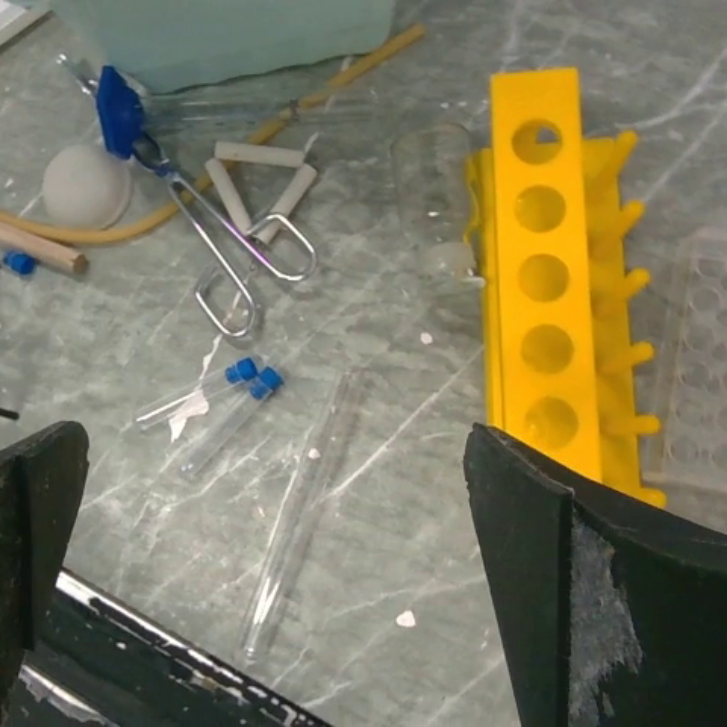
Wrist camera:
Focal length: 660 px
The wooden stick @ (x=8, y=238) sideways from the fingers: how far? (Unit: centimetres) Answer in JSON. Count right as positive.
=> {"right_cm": -19.2}
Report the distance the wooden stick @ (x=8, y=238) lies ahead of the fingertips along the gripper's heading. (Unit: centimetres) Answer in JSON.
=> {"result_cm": 26.4}
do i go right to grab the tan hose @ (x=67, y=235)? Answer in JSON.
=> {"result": false}
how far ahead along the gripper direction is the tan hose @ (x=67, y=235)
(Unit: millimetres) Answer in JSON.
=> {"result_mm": 262}
